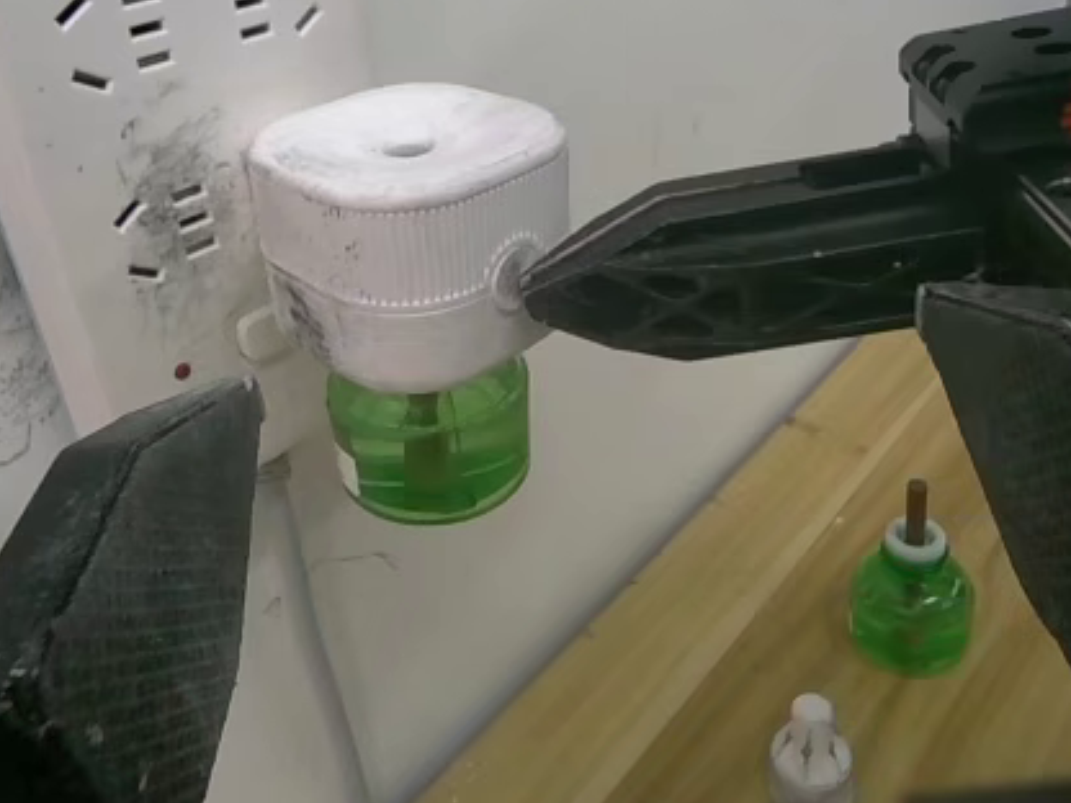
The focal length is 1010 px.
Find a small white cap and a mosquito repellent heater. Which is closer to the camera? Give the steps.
Small white cap: pixel (809, 747), depth: about 33.8 cm
Mosquito repellent heater: pixel (408, 202), depth: about 16.4 cm
Depths: 16.4 < 33.8
Answer: mosquito repellent heater
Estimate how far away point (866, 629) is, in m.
0.384
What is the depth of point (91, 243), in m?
0.190
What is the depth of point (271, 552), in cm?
30.3
